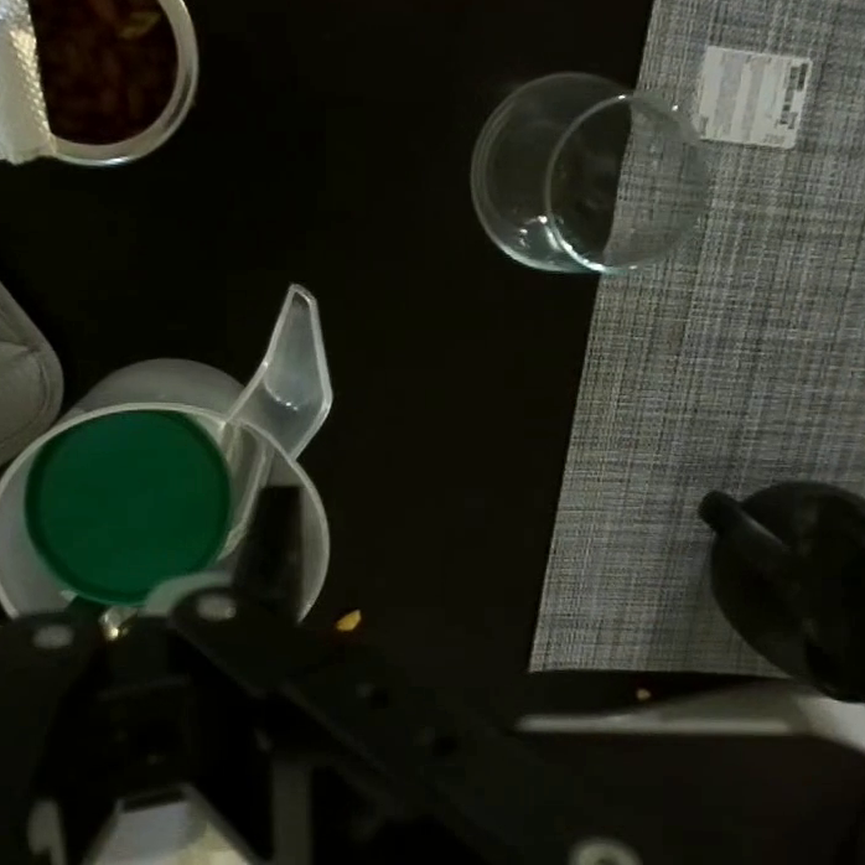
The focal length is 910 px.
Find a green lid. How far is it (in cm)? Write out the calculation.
Pixel: (125, 495)
Opposite edges: (39, 551), (221, 453)
Size in the image = √((221 − 39)² + (551 − 453)²) = 207 px
Physical size ≈ 8.7 cm
Depth = focal length × physical size / size in the image = 910 × 8.7 / 207 = 38.2 cm
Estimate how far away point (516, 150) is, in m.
0.45
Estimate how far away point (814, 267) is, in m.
0.51
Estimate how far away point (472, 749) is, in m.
0.08
